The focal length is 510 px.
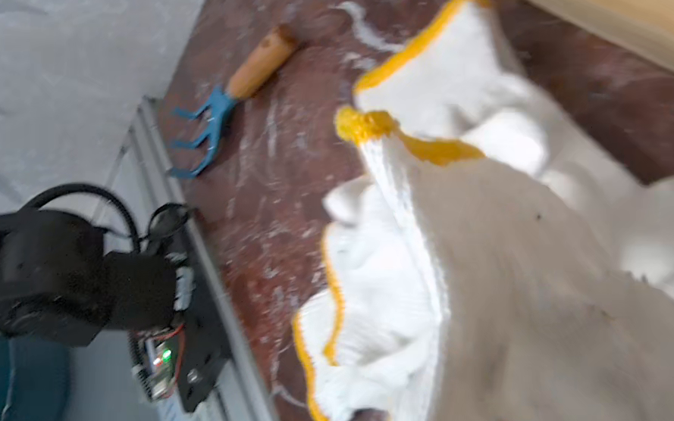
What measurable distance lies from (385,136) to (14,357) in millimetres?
688

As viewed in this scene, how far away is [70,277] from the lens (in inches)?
15.67

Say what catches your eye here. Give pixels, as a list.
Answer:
- glove [597, 366]

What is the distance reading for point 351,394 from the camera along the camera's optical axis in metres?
0.264

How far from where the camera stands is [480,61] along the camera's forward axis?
214 mm

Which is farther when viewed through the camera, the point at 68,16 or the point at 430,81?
the point at 68,16

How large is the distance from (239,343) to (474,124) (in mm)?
267

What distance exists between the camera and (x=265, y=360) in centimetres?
37.6

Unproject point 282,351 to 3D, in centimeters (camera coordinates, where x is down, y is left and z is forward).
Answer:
(9.0, 3.5, 36.2)

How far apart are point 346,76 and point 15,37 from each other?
451 mm

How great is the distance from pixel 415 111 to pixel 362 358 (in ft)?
0.361

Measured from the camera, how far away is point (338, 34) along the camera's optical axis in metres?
0.377

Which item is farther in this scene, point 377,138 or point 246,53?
point 246,53

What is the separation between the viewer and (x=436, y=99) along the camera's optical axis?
22.6cm

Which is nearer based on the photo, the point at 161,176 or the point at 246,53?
the point at 246,53

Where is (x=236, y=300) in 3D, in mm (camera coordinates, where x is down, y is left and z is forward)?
(66, 77, 423)

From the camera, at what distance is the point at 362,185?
286mm

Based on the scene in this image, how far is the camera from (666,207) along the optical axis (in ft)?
0.540
